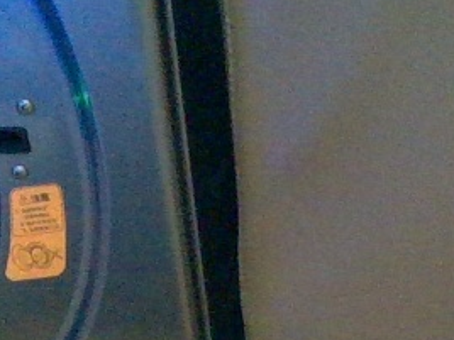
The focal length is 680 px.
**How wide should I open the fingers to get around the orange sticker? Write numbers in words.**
Three centimetres

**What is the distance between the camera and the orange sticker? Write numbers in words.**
Forty centimetres

